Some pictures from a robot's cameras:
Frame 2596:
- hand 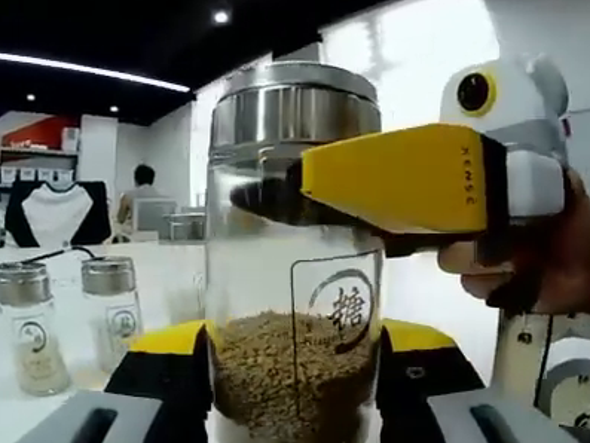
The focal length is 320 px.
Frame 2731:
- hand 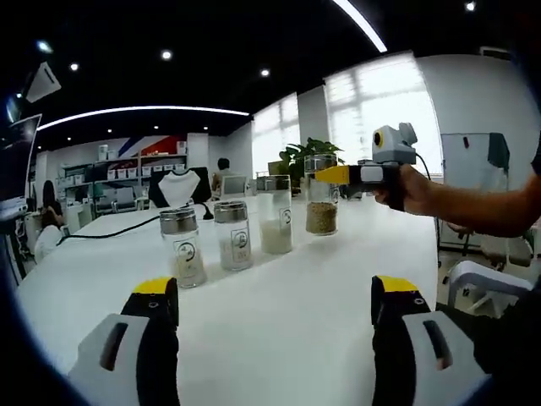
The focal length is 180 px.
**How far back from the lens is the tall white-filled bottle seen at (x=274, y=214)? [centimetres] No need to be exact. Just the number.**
26

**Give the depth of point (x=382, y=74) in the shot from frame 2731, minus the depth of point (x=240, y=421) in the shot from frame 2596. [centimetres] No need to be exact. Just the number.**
160

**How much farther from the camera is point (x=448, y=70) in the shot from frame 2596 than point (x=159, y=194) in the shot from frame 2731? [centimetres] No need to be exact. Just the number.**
99

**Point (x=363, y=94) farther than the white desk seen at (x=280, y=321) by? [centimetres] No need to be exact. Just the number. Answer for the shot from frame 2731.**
189

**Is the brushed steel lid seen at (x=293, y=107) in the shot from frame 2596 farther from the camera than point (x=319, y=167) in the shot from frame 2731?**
no

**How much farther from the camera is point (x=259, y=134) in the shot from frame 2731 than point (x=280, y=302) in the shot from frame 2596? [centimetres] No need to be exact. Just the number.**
404

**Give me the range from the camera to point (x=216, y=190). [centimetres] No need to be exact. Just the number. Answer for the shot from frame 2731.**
285

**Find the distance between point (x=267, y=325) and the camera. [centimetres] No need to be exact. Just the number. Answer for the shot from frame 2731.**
12

